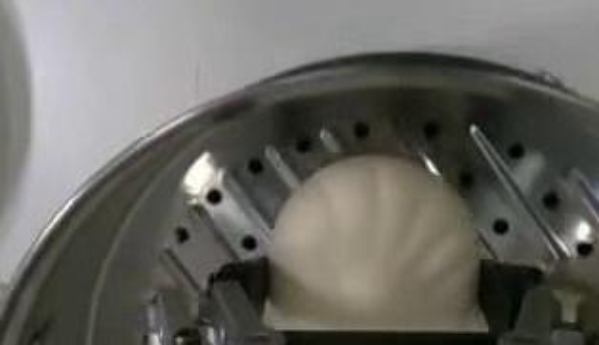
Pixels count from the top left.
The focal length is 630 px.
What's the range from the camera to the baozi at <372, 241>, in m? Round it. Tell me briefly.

The camera sees the baozi at <372, 241> at a depth of 0.22m.

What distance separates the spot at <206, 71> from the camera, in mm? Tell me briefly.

The camera sees the spot at <206, 71> at a depth of 409mm.

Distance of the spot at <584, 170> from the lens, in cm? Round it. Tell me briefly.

The z-distance from the camera to the spot at <584, 170> is 24cm.

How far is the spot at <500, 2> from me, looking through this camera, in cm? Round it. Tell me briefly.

Seen from the camera, the spot at <500, 2> lies at a depth of 37cm.

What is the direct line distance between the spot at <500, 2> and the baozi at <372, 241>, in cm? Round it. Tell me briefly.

The vector from the spot at <500, 2> to the baozi at <372, 241> has a length of 22cm.

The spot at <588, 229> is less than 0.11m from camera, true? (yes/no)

no

